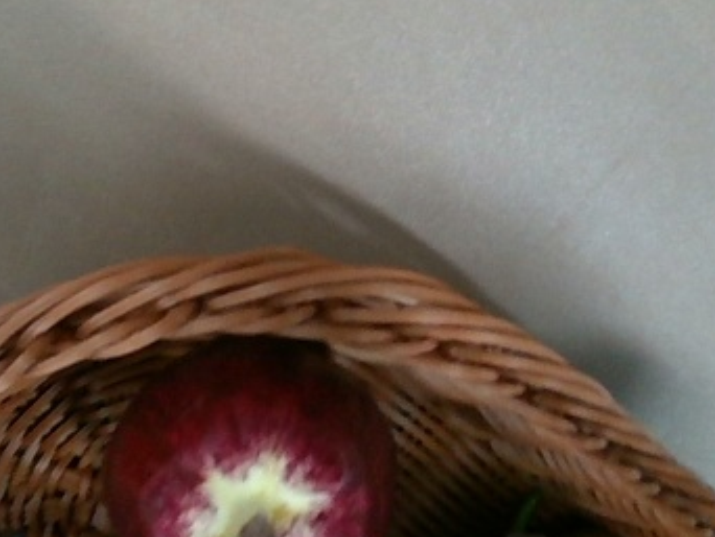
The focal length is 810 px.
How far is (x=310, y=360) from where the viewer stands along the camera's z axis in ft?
0.604

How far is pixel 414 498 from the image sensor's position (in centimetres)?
26.9

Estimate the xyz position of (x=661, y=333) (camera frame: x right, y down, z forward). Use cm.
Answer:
(9.8, 2.1, 26.7)

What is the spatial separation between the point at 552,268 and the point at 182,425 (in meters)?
0.132

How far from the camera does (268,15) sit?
20.8 cm

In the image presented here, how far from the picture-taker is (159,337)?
0.556ft

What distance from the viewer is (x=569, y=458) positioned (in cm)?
22.6

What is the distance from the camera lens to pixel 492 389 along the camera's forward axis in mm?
195

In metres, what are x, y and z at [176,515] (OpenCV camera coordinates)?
(-0.036, 0.050, 0.161)

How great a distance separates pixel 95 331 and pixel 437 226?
108mm

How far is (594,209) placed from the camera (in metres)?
0.246

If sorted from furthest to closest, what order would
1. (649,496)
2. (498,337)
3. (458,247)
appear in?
(458,247) > (649,496) > (498,337)

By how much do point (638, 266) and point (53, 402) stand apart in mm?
181

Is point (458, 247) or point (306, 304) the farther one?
point (458, 247)

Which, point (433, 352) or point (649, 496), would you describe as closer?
point (433, 352)

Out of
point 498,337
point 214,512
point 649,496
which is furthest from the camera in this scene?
point 649,496

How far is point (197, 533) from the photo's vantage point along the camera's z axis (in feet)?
0.522

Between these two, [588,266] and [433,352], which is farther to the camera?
[588,266]

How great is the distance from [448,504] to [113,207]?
0.145m

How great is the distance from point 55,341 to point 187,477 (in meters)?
0.040

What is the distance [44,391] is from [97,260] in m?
0.040

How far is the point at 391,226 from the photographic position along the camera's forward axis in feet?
0.775

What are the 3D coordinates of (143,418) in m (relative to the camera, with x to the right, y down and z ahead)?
(-0.047, 0.033, 0.175)
